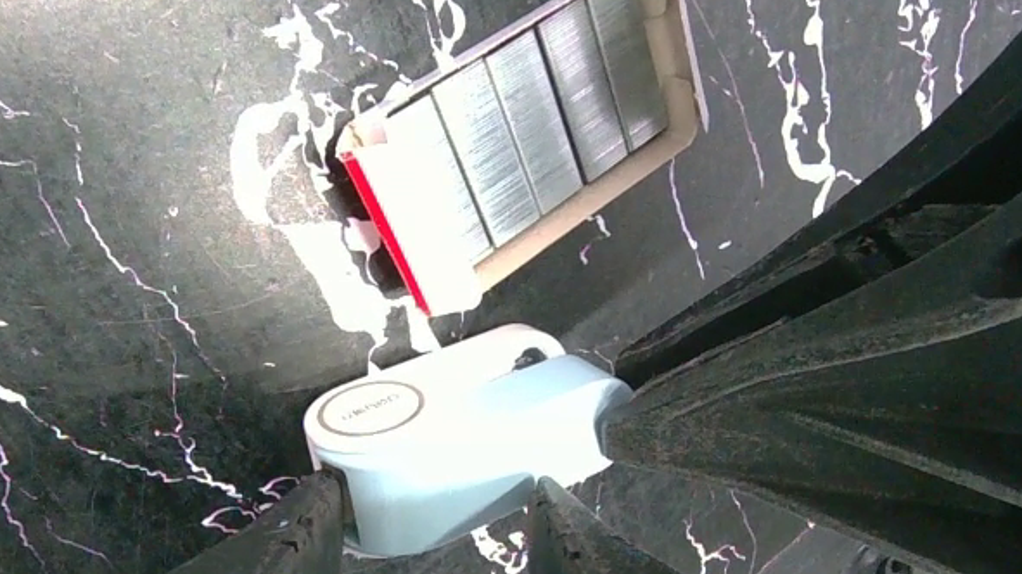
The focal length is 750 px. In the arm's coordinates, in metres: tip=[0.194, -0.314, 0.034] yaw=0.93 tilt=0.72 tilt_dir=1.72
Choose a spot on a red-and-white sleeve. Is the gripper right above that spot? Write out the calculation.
Red-and-white sleeve: at (536, 125)
Spot straight below the gripper: (431, 488)
Offset right in the image ≈ 0.033 m
Offset up in the image ≈ 0.067 m
Image right, in the arm's axes = (cos(yaw), sin(yaw)) = (cos(0.93), sin(0.93)) = (0.598, 0.802)
Image up, in the arm's axes = (-sin(yaw), cos(yaw)) = (-0.802, 0.598)
Move = offset right · image right + offset up · image up = 0.033 · (0.598, 0.802) + 0.067 · (-0.802, 0.598) = (-0.034, 0.067) m
Goal = tip + move = (0.194, -0.314) + (-0.034, 0.067) = (0.160, -0.247) m
Length of the move = √((-0.034)² + 0.067²) = 0.075 m
Lined up (within 0.02 m)? 0.075 ≥ 0.02, so no
